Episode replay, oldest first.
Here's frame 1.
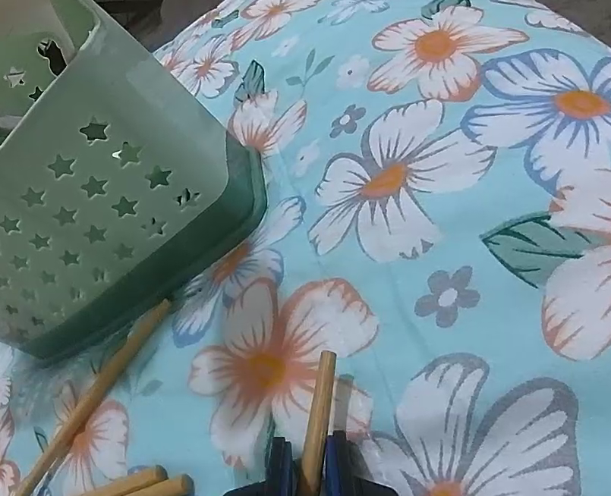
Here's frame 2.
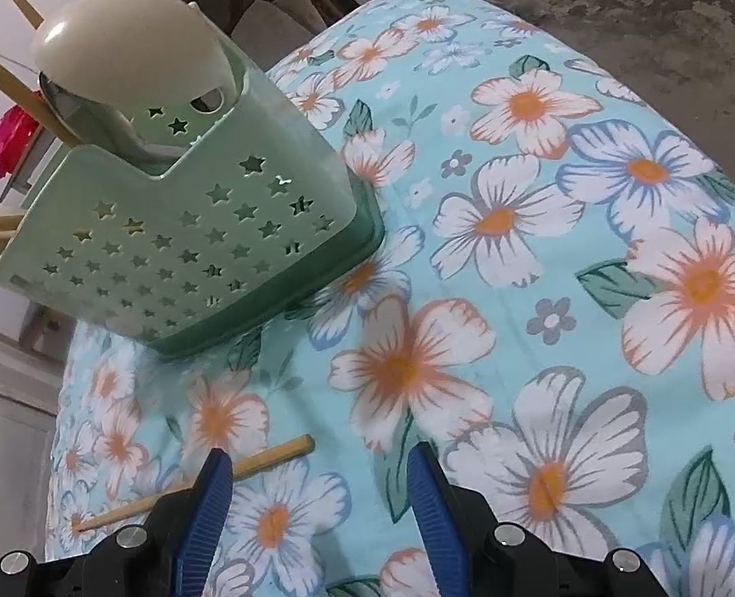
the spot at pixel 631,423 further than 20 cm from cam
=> No.
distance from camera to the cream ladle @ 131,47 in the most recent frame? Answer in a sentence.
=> The depth of the cream ladle @ 131,47 in the most recent frame is 8.5 cm.
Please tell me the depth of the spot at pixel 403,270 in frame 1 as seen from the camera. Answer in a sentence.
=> The spot at pixel 403,270 in frame 1 appears at a camera distance of 13.3 cm.
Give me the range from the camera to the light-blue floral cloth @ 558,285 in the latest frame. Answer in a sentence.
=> Relative to the camera, the light-blue floral cloth @ 558,285 in the latest frame sits at a depth of 14.2 cm.
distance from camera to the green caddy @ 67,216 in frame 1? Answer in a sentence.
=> The range from the camera to the green caddy @ 67,216 in frame 1 is 16.8 cm.
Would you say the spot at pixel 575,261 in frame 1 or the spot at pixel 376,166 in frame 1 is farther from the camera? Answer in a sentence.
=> Looking at the spot at pixel 575,261 in frame 1 and the spot at pixel 376,166 in frame 1, the one further back is the spot at pixel 376,166 in frame 1.
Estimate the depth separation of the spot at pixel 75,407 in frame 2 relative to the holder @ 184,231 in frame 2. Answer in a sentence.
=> Relative to the camera, the spot at pixel 75,407 in frame 2 is deeper than the holder @ 184,231 in frame 2 by 15.8 cm.
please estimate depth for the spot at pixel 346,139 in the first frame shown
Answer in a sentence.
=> The camera is separated from the spot at pixel 346,139 in the first frame shown by 18.1 cm.
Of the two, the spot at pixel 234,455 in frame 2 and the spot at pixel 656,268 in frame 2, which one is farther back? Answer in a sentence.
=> Between the spot at pixel 234,455 in frame 2 and the spot at pixel 656,268 in frame 2, the more distant from the lens is the spot at pixel 234,455 in frame 2.
